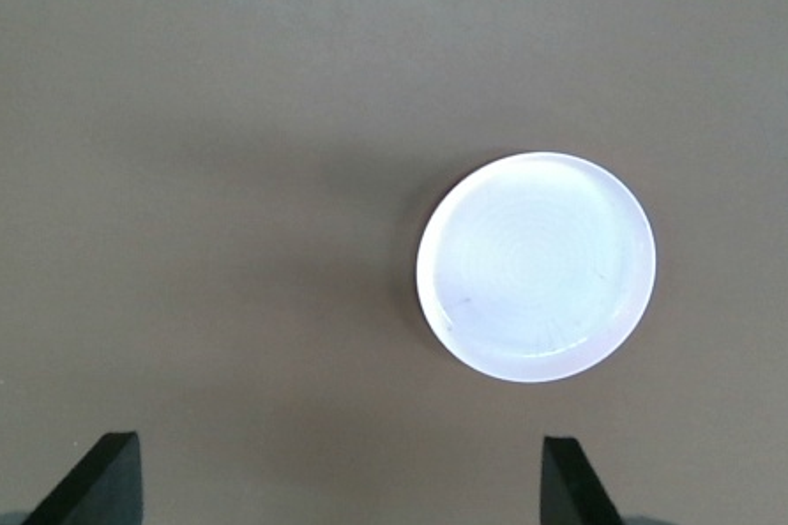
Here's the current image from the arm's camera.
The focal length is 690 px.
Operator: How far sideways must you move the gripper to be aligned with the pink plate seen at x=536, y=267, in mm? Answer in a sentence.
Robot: Relative to the jaws, the side-to-side position of the pink plate seen at x=536, y=267 is 127 millimetres right.
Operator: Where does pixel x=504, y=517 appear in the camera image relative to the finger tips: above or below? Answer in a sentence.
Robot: Pixel x=504, y=517 appears below the finger tips in the camera image.
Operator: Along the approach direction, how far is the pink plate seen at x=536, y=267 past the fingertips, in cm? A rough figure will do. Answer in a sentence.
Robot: Looking down the gripper's axis, the fingertips are behind the pink plate seen at x=536, y=267 by 37 centimetres.
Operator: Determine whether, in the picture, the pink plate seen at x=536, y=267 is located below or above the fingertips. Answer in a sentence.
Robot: In the picture, the pink plate seen at x=536, y=267 is above the fingertips.
